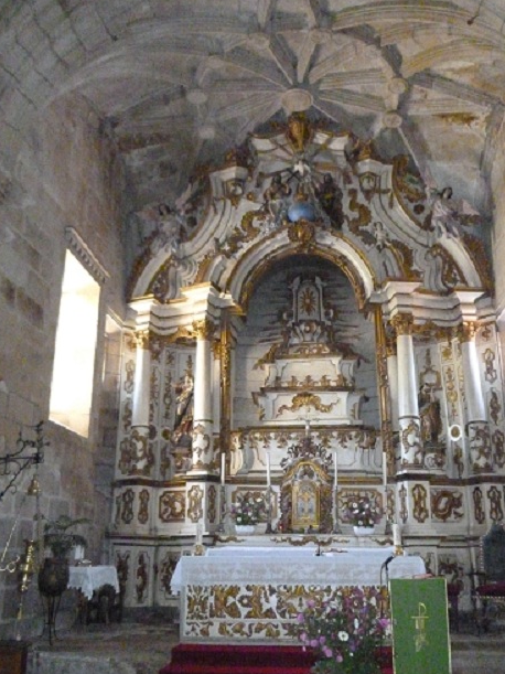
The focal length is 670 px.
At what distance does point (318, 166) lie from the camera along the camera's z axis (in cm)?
1168

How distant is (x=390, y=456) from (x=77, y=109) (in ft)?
22.5

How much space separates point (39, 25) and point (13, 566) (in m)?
5.54

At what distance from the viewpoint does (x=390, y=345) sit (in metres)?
10.8

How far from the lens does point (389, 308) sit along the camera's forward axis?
10.8m

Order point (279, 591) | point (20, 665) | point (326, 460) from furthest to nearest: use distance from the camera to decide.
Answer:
point (326, 460) > point (279, 591) > point (20, 665)

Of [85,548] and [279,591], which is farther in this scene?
[85,548]

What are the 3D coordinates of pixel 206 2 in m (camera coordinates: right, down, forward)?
(-0.60, -4.36, 8.85)

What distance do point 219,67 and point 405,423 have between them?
602 cm

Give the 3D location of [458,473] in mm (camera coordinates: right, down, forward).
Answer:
(3072, 2043, 9980)

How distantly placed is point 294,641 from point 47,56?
647cm

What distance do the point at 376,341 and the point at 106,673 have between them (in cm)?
679

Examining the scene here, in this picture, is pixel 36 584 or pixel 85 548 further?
pixel 85 548

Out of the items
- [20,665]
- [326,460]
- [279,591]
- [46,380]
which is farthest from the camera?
[326,460]

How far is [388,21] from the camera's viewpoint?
29.6 feet

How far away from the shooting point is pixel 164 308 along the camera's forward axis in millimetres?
11224

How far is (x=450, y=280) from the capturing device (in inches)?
430

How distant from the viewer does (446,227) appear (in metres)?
10.9

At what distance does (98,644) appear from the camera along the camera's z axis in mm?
6785

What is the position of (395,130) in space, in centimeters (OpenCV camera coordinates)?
(239, -345, 1126)

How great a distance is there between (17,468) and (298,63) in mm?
7100

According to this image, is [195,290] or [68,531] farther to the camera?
[195,290]

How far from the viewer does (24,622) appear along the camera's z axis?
23.3ft
